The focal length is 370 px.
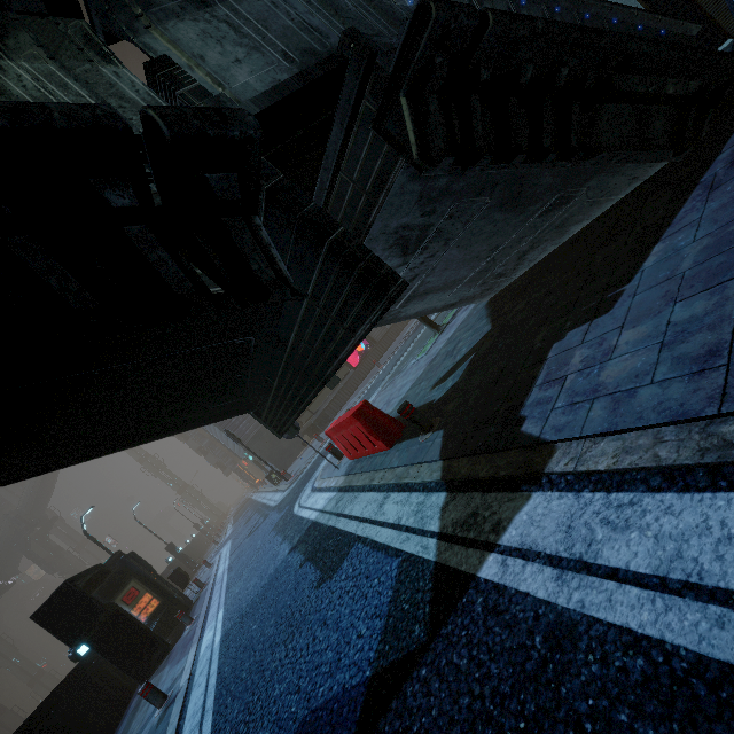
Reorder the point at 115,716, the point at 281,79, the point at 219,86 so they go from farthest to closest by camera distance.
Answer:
the point at 115,716, the point at 281,79, the point at 219,86

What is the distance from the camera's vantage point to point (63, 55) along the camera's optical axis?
1.90m

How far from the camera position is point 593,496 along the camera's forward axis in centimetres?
225

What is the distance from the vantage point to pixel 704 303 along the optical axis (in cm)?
249

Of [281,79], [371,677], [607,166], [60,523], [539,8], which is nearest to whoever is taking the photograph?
[281,79]

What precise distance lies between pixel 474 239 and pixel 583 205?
1778 millimetres

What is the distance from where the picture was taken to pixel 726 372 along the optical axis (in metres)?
1.98

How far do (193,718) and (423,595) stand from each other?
203 inches

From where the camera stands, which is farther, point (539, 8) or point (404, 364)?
point (404, 364)

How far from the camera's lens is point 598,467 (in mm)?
2303

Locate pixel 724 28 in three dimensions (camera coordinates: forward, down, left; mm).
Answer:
(6586, -6082, -6411)

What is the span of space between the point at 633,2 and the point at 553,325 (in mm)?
7488

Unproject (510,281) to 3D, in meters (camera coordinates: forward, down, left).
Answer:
(7.74, -1.80, -3.04)

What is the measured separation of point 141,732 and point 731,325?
37.5ft

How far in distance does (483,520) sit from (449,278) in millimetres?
4241

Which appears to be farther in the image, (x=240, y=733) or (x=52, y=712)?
(x=52, y=712)

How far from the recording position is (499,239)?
17.6ft

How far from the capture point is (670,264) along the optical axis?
318 cm

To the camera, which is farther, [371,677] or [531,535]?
[371,677]

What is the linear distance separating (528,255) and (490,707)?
637cm

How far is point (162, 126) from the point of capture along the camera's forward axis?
139cm

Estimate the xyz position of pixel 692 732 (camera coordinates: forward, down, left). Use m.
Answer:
(1.21, 1.21, -1.07)

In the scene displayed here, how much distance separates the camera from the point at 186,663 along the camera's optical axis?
844 cm
